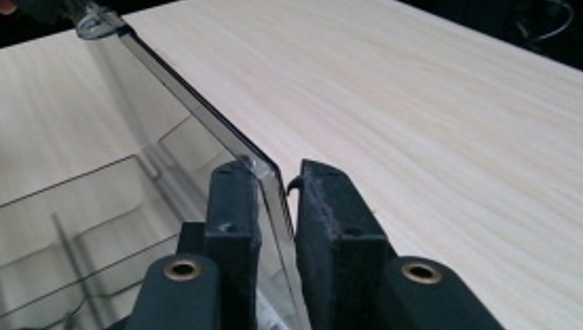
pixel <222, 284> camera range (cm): 7.2
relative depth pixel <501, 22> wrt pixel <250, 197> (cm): 119.3
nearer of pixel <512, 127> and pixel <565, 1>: pixel <512, 127>
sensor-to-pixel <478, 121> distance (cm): 40.8
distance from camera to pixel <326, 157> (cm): 36.4
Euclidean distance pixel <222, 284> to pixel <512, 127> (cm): 38.5
